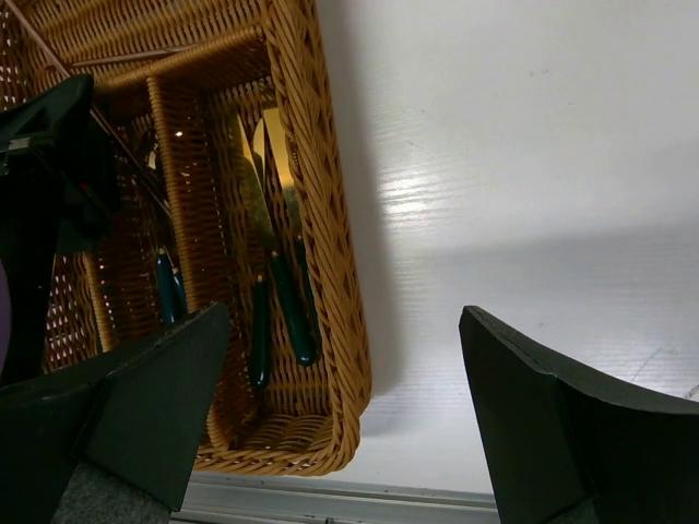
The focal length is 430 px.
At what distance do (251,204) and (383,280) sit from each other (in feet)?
0.364

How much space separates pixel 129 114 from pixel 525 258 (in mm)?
305

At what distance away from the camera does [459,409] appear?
29.3cm

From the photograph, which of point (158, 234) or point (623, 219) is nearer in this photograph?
point (623, 219)

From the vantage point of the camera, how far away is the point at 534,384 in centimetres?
8.5

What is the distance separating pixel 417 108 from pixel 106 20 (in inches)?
10.32

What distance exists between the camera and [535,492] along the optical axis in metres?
0.085

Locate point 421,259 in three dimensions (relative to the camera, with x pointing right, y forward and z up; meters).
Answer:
(0.041, 0.287, 0.000)

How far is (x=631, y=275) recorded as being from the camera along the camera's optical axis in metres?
0.246

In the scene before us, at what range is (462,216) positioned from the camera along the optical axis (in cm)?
27.4

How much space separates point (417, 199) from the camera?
0.925 ft

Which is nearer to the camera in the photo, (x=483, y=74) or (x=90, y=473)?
(x=90, y=473)

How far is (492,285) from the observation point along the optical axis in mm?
274

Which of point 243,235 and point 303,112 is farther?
point 243,235

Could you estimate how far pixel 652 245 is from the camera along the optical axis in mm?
241

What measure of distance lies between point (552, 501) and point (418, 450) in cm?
24.7

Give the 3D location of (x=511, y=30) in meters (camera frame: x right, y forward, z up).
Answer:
(0.090, 0.249, 0.134)
